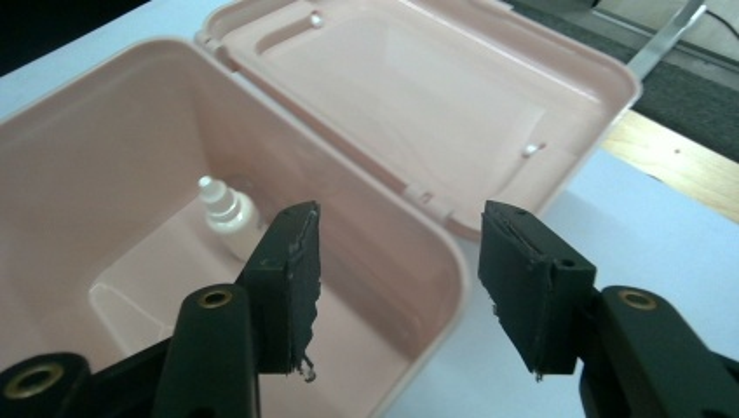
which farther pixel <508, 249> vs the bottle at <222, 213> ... bottle at <222, 213>
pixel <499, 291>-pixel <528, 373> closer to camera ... pixel <499, 291>
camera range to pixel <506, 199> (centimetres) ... 18
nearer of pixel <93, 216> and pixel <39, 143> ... pixel <39, 143>
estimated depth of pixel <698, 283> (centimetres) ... 26
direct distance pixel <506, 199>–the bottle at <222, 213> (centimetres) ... 16
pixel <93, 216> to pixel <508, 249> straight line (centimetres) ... 26
